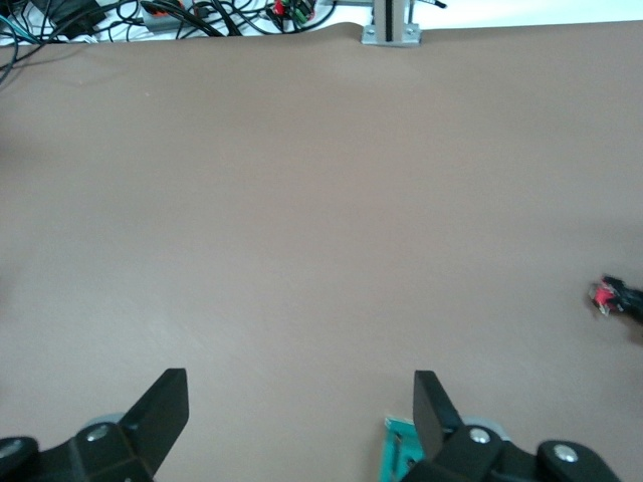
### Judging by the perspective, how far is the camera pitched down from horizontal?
62 degrees

